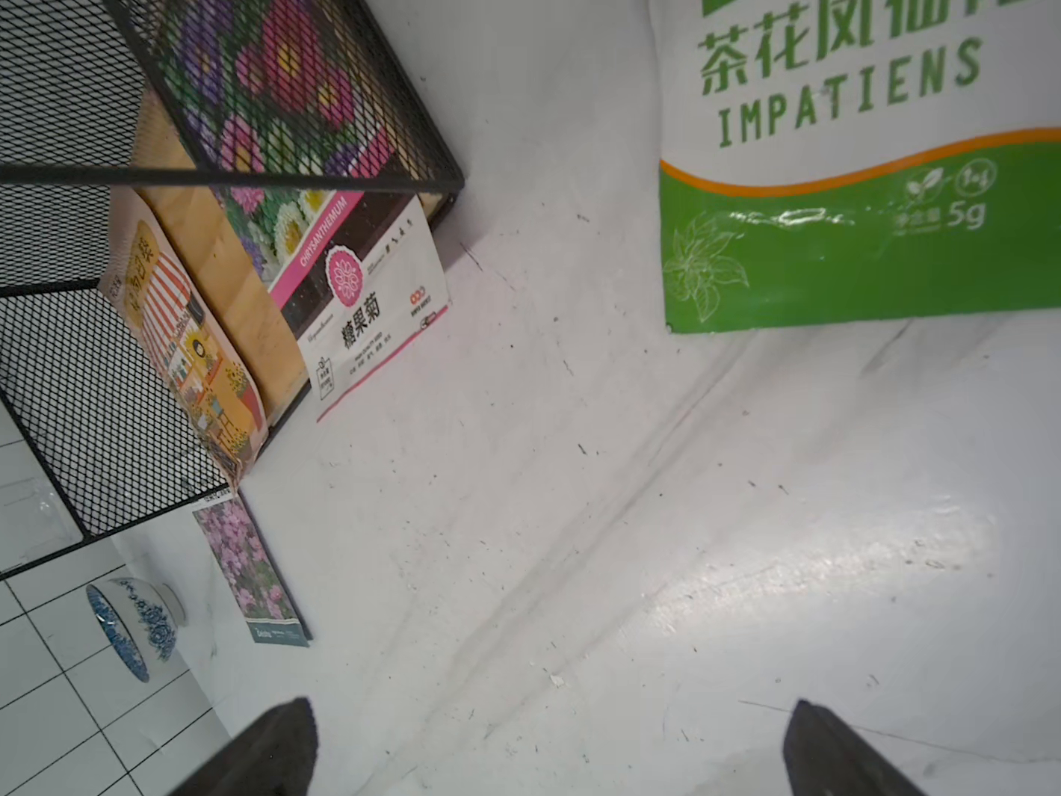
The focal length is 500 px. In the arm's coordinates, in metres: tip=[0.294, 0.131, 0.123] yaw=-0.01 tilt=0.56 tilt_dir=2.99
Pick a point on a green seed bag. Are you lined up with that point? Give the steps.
Green seed bag: at (905, 149)
Where the gripper would land: (717, 492)
Gap right in the picture ≈ 0.035 m
Gap up in the picture ≈ 0.099 m
Picture right, in the arm's axes = (cos(yaw), sin(yaw)) = (cos(-0.01), sin(-0.01)) = (1.000, -0.010)
Picture up, in the arm's axes = (-sin(yaw), cos(yaw)) = (0.010, 1.000)
Move = gap right * picture right + gap up * picture up = 0.035 * (1.000, -0.010) + 0.099 * (0.010, 1.000) = (0.036, 0.099) m
New position = tip + move = (0.294, 0.131) + (0.036, 0.099) = (0.330, 0.230) m
Length of the move = sqrt(0.036^2 + 0.099^2) = 0.105 m
Lined up (within 0.02 m)? 0.105 >= 0.02, so no
